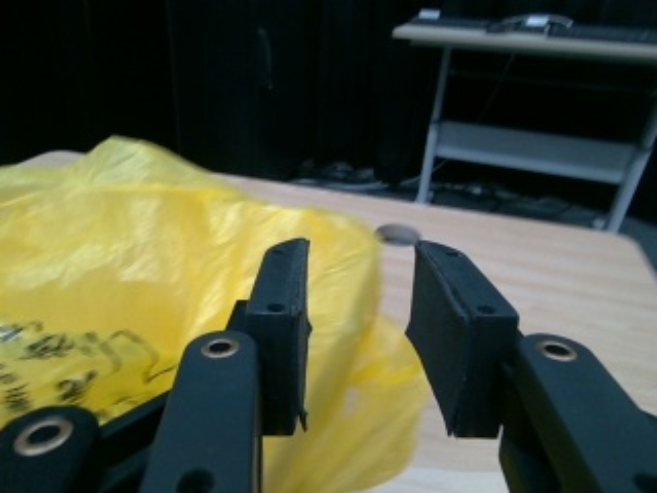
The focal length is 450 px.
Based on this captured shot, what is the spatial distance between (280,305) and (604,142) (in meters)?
1.933

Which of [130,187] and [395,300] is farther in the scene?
[395,300]

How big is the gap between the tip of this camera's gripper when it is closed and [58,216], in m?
0.132

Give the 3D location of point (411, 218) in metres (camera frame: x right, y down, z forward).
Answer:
(0.096, -0.032, 0.520)

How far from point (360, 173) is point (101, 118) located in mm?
1191

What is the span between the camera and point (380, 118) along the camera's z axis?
2024 mm

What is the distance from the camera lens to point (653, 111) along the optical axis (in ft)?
4.957

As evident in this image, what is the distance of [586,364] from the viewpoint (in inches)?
2.61

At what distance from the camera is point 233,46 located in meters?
1.455

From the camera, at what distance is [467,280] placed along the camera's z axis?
0.085m

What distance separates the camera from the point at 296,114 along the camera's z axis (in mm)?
2000

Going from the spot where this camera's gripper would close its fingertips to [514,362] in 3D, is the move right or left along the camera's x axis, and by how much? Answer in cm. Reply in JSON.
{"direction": "right", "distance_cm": 2.3}

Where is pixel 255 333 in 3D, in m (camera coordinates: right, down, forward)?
(-0.012, 0.014, 0.073)

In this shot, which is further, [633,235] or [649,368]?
[633,235]

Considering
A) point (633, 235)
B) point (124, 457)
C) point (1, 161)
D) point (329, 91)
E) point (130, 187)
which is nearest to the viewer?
point (124, 457)

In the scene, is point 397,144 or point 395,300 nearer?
point 395,300

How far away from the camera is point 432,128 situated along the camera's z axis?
1765 millimetres

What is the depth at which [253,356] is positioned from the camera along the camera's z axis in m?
0.067

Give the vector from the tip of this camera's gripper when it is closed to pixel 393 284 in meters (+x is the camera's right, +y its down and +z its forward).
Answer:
(0.052, 0.028, 0.297)

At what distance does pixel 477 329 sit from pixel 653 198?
2.188m

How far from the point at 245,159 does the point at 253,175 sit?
6.9cm

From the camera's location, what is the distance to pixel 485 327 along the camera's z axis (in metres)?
0.073

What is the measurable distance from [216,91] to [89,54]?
39.8cm

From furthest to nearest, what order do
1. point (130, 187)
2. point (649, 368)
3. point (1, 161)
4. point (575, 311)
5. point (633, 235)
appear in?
point (633, 235), point (1, 161), point (575, 311), point (649, 368), point (130, 187)

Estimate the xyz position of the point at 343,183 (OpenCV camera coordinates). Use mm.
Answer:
(74, -299, 2137)

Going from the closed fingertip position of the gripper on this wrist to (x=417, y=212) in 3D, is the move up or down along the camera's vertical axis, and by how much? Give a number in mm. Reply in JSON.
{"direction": "up", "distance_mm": 47}

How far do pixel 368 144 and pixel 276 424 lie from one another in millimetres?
2164
